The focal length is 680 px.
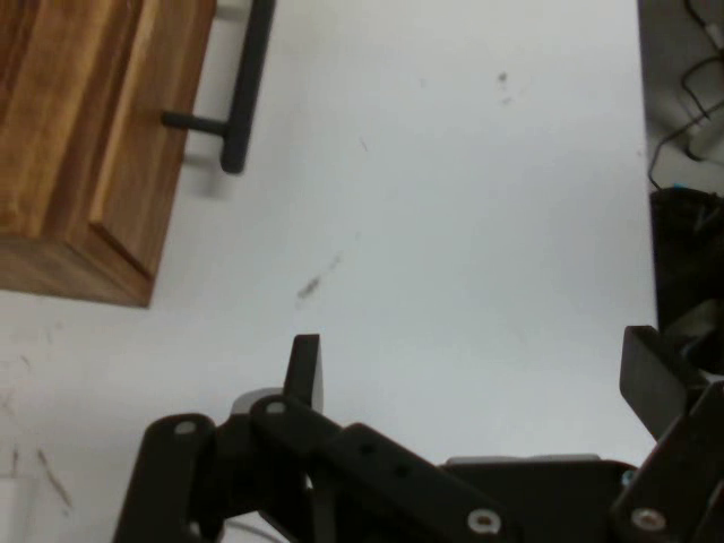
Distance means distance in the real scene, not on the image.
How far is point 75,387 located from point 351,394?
7.20 inches

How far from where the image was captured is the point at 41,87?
1.169 feet

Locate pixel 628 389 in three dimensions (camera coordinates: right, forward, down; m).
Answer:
(0.071, 0.184, 0.032)

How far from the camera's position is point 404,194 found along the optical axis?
19.76 inches

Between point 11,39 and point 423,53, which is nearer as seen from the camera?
point 11,39

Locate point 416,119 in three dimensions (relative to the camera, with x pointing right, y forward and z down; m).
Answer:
(0.041, 0.520, -0.115)

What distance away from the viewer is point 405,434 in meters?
0.450

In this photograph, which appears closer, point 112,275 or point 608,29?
point 112,275

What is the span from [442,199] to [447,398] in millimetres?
145

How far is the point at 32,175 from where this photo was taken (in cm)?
34.4

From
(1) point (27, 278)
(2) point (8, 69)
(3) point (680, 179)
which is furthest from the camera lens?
(3) point (680, 179)

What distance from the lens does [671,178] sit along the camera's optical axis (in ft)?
3.586

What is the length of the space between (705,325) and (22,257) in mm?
757

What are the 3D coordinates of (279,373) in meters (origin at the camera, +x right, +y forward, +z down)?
(-0.056, 0.462, 0.070)

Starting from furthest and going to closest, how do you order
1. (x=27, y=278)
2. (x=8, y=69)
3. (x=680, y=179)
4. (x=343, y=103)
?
1. (x=680, y=179)
2. (x=343, y=103)
3. (x=27, y=278)
4. (x=8, y=69)

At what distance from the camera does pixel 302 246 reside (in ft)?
1.604

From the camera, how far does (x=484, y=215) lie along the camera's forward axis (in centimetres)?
49.8

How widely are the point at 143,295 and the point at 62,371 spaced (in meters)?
0.072

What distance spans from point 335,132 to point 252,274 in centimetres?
12.5

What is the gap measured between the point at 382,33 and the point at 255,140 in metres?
0.134

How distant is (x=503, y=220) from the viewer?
49.7cm

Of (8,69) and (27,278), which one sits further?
(27,278)

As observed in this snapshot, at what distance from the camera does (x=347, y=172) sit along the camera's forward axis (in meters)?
0.506
